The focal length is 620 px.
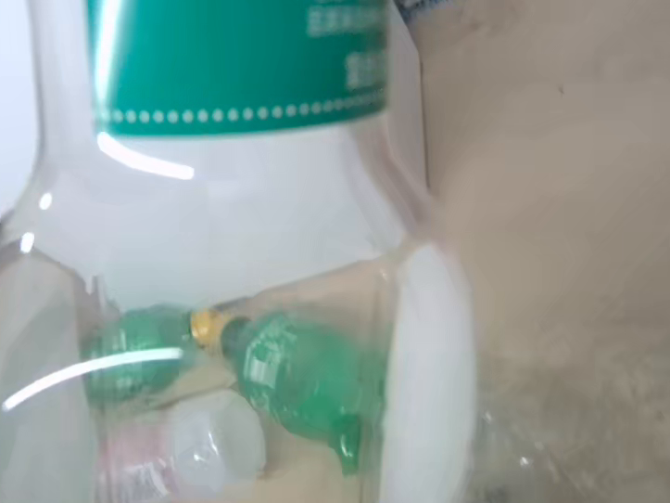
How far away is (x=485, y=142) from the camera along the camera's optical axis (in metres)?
0.445

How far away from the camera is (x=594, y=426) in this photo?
31.3 cm

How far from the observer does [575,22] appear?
46.7cm

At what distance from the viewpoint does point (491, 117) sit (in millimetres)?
457

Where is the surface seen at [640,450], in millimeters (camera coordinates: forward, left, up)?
(299, -127, -79)

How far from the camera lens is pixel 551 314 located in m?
0.353

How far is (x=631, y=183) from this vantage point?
1.228 ft

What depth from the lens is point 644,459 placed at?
0.297 metres

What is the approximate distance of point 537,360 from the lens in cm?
34.3

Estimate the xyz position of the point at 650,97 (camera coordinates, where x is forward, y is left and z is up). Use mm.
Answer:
(400, -179, 85)

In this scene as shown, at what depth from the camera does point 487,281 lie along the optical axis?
0.382 metres
